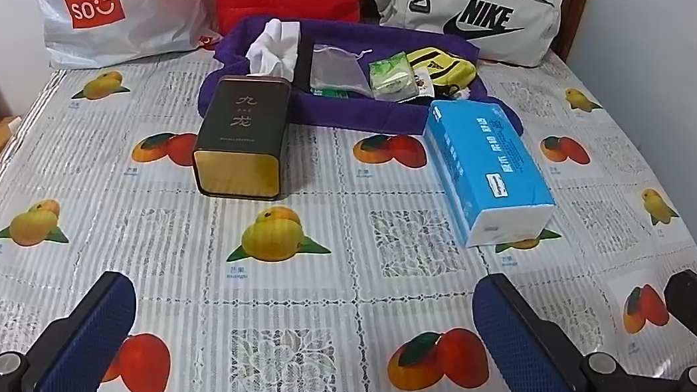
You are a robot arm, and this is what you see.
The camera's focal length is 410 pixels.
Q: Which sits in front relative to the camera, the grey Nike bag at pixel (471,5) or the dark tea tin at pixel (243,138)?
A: the dark tea tin
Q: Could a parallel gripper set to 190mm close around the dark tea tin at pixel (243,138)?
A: yes
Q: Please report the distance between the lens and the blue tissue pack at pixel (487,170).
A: 347mm
